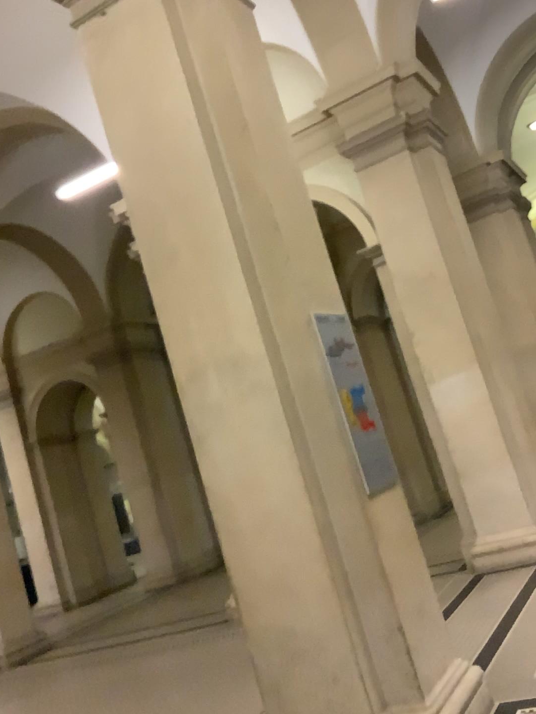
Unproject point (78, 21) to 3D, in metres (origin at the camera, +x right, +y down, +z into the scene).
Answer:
(-1.00, -1.77, 4.19)

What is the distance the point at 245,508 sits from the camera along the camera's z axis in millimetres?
3769

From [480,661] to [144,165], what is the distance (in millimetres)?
3278

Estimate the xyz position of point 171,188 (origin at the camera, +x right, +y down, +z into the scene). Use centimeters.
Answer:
(-47, -83, 391)

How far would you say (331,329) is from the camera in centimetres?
391

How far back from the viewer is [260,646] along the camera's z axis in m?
3.74

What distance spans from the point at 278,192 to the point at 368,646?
7.08ft

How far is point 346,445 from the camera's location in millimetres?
3733

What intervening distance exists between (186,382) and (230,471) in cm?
49

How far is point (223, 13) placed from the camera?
13.3 ft

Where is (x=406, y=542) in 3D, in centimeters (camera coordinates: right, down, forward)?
(66, 88, 385)

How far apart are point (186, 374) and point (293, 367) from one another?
544mm

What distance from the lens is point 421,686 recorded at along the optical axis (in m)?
3.61

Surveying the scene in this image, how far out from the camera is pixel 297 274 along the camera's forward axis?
3902 millimetres

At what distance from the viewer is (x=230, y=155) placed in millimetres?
3883

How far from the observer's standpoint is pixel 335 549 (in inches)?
143
